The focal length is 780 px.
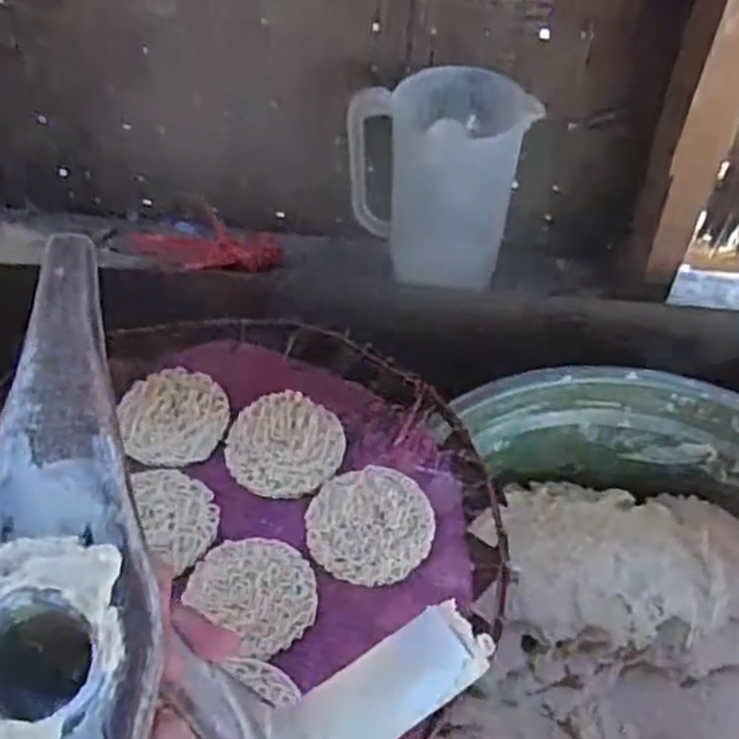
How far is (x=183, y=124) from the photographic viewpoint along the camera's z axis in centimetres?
81.3

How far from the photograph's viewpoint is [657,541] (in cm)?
59.8

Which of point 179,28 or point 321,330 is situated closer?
point 321,330

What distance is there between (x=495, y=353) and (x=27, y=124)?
51.2 cm

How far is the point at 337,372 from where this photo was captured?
0.575m

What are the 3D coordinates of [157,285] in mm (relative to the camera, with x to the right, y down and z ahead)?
(-207, -72, 791)

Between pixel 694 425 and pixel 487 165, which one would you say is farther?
pixel 487 165

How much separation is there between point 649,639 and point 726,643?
0.177 ft

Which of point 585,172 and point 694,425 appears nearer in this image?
point 694,425

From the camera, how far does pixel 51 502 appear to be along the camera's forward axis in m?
0.223

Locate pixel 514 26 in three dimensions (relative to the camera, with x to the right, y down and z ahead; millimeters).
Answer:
(115, -262, 697)

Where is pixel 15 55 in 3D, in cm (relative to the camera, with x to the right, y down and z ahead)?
(-32.2, -27.1, 78.2)

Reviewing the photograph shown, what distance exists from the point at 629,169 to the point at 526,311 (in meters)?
0.150

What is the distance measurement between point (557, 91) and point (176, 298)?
390 mm

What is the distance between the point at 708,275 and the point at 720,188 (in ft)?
0.309

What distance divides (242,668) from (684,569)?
35.1 centimetres

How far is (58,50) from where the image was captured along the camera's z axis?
0.767m

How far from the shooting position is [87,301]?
0.848ft

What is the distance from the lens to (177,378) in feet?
1.850

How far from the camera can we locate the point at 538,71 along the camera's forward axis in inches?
28.30

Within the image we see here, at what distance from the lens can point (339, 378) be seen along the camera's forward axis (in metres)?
0.568
